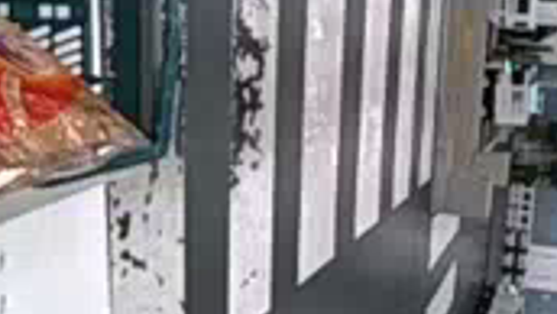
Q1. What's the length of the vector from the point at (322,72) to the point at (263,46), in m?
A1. 0.710 m

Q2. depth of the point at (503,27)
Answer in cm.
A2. 882.0 cm

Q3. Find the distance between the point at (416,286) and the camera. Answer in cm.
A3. 625.2 cm

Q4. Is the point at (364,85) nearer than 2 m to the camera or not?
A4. Nope

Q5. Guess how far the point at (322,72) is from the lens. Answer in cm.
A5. 347.1 cm

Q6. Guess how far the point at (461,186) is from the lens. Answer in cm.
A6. 649.9 cm

